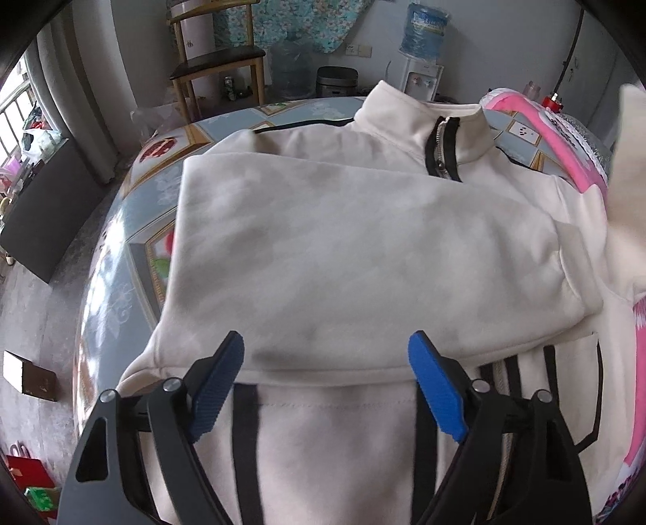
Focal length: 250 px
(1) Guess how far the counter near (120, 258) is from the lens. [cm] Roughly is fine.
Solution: 17 centimeters.
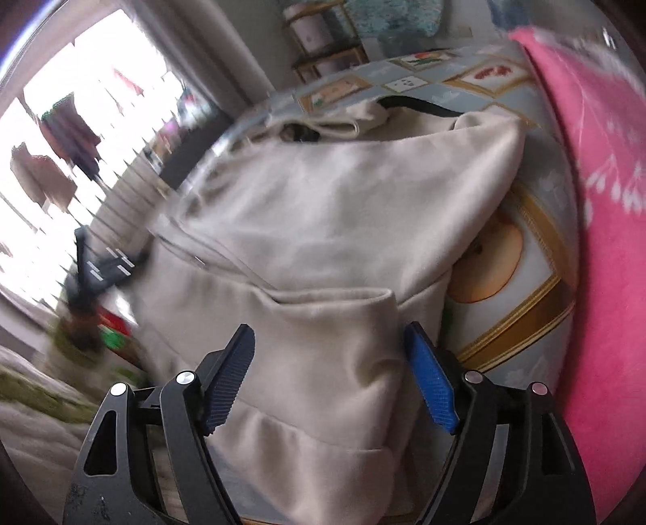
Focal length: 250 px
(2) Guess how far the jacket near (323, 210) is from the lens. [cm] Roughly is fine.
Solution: 19 centimeters.
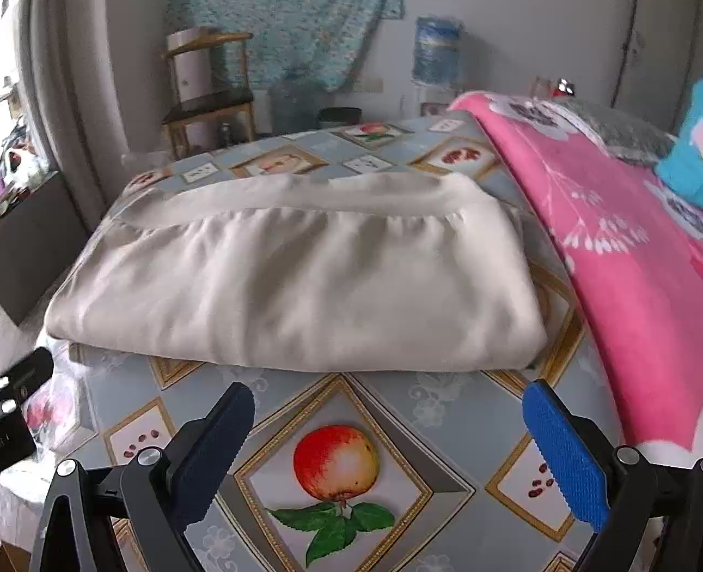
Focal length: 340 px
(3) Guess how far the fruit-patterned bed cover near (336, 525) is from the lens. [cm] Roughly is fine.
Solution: 16 centimeters.
